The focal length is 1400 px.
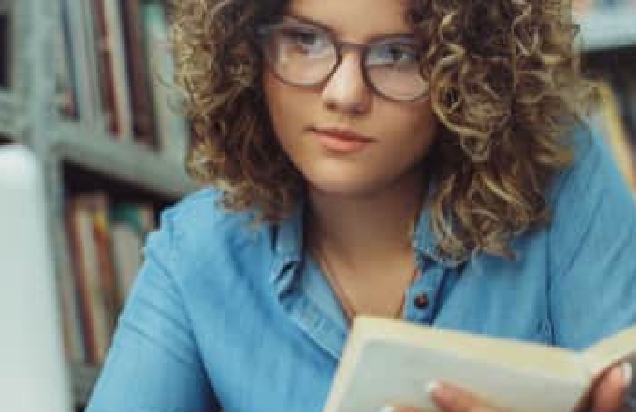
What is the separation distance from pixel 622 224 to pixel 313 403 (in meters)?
0.33

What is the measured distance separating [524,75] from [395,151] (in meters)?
0.15

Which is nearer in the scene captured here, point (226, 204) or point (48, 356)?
point (48, 356)

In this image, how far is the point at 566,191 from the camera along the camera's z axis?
1309mm

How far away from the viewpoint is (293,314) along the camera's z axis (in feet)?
4.34

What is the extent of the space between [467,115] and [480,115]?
12mm

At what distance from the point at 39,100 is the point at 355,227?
0.89m

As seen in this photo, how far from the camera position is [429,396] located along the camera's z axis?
768mm

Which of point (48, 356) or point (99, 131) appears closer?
point (48, 356)

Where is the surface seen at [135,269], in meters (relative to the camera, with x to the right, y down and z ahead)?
(-0.31, 0.11, 2.36)

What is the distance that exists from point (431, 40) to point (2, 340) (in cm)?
70

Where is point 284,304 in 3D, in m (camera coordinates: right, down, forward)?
(-0.03, 0.09, 1.33)

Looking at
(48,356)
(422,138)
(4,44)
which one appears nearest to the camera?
(48,356)

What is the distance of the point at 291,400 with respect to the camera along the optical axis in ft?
4.32

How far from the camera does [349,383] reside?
74cm

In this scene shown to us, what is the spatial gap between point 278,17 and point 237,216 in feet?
0.70

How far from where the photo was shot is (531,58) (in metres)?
1.32

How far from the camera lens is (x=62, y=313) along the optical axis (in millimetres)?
2087

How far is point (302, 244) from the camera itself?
4.47 ft

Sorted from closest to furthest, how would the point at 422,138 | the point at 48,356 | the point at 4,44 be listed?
1. the point at 48,356
2. the point at 422,138
3. the point at 4,44

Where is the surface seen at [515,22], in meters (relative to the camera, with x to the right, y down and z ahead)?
(0.18, -0.17, 1.30)

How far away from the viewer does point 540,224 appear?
130 centimetres

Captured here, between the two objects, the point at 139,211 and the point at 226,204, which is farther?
the point at 139,211
